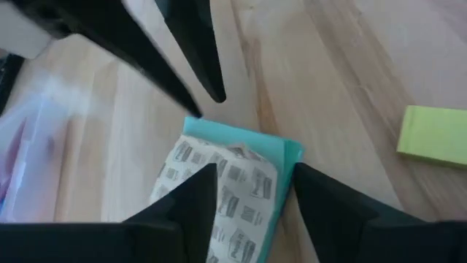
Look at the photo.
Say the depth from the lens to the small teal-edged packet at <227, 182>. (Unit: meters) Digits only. 0.103
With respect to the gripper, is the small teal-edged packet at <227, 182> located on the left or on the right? left
